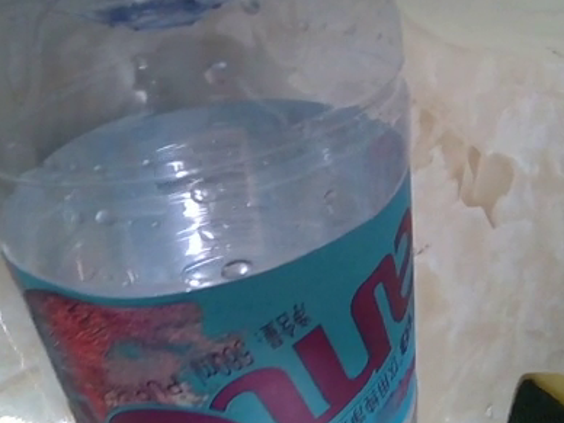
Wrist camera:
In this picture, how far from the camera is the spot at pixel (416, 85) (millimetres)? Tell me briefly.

Its depth is about 193 millimeters.

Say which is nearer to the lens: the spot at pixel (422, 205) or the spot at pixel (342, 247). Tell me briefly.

Closer: the spot at pixel (342, 247)

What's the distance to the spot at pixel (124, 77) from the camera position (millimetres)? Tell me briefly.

Around 121 millimeters.

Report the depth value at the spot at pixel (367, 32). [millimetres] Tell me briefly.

170 millimeters.

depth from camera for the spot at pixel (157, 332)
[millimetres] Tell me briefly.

That's 74 millimeters.

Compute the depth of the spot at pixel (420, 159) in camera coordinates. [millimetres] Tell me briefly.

Depth: 206 millimeters.

